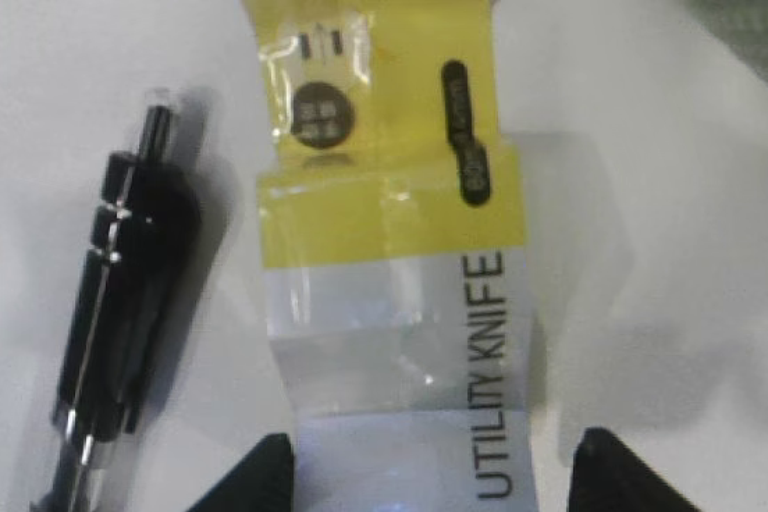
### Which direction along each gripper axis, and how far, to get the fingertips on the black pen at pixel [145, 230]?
4.6 cm to the left; 3.9 cm up; 0.8 cm forward.

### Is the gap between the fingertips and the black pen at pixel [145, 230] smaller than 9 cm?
Yes.

